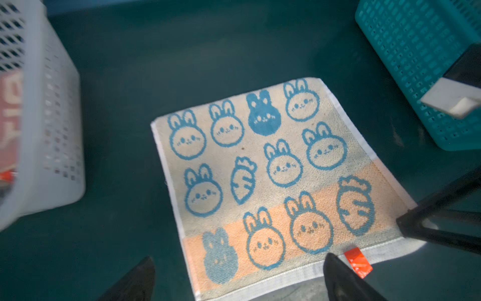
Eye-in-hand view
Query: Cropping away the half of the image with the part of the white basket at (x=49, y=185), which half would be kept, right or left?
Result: right
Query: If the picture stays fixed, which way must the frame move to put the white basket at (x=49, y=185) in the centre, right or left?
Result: left
